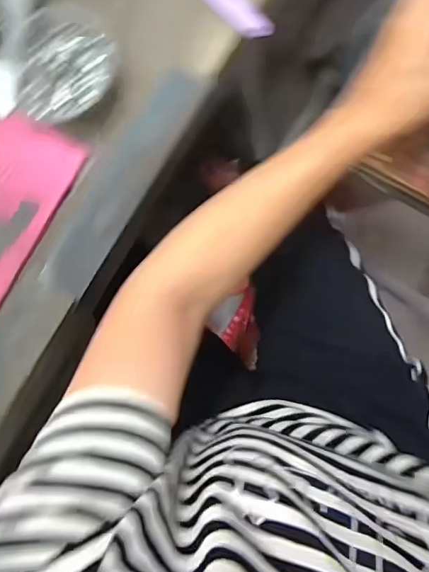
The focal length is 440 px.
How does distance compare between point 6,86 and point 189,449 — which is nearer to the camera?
point 189,449

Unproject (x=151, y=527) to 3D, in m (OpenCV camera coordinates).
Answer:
(-0.031, 0.113, 0.228)

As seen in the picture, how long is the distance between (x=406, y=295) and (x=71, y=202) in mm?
708

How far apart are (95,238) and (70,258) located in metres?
0.03

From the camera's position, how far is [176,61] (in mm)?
410

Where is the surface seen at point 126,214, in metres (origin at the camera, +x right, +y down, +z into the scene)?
(-0.086, -0.073, 0.415)

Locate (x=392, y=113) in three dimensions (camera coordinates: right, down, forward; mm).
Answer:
(134, -133, 316)

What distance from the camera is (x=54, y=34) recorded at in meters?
0.38

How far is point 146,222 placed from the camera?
43.8cm

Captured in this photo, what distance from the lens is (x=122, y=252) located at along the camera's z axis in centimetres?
43.2

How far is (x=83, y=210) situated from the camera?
0.42m

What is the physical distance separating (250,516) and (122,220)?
27.0 cm

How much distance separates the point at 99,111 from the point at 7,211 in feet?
0.45

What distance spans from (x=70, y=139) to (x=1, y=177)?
0.08 m

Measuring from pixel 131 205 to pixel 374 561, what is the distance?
31.8 cm

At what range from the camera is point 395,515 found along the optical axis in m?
0.28

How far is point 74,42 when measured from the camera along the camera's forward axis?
1.275ft

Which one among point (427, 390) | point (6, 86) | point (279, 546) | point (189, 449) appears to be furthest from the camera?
point (427, 390)

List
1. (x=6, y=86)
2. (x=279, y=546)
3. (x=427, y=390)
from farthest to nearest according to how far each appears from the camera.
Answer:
(x=427, y=390) > (x=6, y=86) > (x=279, y=546)

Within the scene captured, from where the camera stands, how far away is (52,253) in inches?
16.85

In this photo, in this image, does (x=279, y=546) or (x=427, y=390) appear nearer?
(x=279, y=546)

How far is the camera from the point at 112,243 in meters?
0.42

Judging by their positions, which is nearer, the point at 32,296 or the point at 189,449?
the point at 189,449
